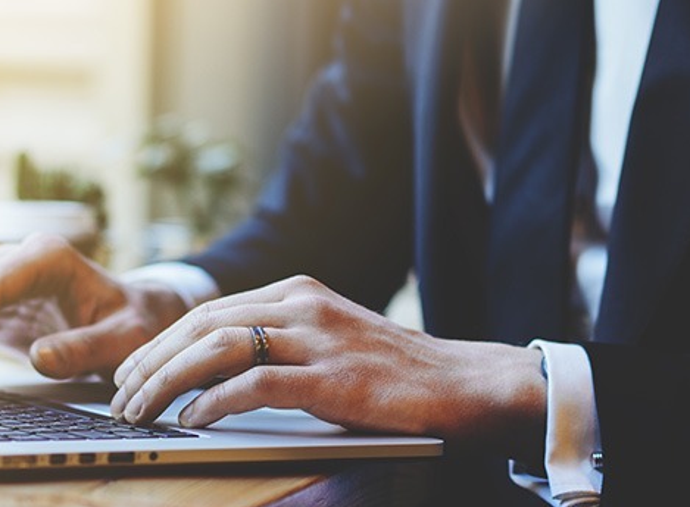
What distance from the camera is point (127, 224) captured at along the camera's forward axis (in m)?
2.34

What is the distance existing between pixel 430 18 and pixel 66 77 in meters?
1.42

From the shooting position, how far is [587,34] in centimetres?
106

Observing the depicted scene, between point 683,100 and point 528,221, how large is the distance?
0.21 meters

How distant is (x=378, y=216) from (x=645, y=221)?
1.62 feet

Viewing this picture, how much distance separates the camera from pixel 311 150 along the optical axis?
4.45 ft

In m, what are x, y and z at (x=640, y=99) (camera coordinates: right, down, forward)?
(0.24, -0.12, 0.91)

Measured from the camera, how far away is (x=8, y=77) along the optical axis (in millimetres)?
2462

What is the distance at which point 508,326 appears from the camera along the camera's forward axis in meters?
1.09

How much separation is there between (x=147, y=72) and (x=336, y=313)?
1710 millimetres

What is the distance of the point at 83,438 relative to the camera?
64cm

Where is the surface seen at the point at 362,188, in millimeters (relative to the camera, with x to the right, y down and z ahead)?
(21, -76, 1351)

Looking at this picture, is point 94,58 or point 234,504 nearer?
point 234,504

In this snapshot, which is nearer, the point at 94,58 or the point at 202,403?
the point at 202,403

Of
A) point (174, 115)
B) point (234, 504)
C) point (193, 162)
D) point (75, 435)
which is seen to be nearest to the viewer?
point (234, 504)

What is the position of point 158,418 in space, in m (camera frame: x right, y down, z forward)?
(-0.12, 0.10, 0.72)

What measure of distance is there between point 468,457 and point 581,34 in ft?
1.38

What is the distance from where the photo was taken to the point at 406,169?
4.53 ft

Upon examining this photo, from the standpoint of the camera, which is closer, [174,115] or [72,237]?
[72,237]

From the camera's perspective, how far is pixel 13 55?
2450 millimetres

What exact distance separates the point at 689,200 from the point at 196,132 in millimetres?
1455

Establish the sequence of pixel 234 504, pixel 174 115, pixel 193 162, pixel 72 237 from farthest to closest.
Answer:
1. pixel 174 115
2. pixel 193 162
3. pixel 72 237
4. pixel 234 504

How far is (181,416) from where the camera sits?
0.69 metres
